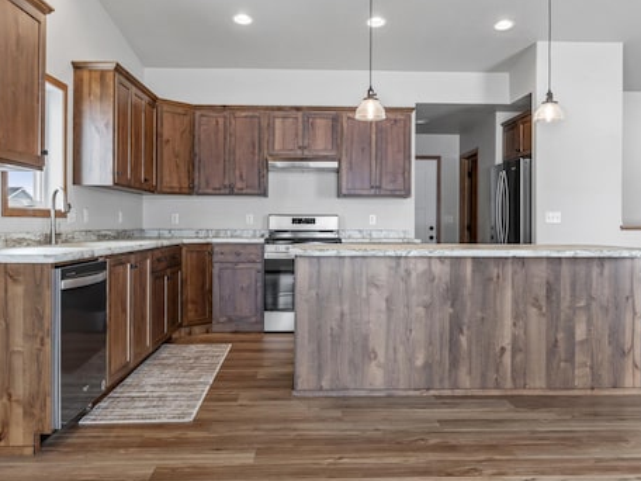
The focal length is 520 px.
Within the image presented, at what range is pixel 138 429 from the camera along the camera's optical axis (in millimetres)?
2791

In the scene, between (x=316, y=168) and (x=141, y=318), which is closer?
(x=141, y=318)

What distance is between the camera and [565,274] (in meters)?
3.35

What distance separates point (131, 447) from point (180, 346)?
2.15 m

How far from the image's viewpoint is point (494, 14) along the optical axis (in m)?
4.72

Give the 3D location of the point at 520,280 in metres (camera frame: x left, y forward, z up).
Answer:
(-1.29, 3.33, -0.26)

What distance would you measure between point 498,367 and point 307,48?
12.2 feet

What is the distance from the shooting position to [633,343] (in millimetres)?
3382

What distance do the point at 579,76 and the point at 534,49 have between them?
515 mm

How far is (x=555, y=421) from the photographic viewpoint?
290 centimetres

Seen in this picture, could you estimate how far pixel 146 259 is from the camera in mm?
4007

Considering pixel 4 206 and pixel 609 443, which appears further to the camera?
pixel 4 206

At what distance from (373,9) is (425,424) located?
3649 millimetres

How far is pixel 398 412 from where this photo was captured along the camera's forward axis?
302 cm

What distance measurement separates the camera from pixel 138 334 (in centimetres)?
383

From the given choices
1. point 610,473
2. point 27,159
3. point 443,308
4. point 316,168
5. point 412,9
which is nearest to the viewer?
point 610,473

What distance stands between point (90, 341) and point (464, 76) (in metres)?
4.82

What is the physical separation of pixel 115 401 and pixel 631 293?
11.0ft

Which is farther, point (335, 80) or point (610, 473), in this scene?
point (335, 80)

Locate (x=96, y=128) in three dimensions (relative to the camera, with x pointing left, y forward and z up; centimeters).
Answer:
(176, 407, 88)

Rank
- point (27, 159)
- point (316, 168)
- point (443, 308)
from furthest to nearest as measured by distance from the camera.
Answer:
point (316, 168) > point (443, 308) > point (27, 159)

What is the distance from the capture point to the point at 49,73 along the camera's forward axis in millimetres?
3609

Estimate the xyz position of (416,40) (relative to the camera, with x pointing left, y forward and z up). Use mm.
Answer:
(-973, 5154, 2022)
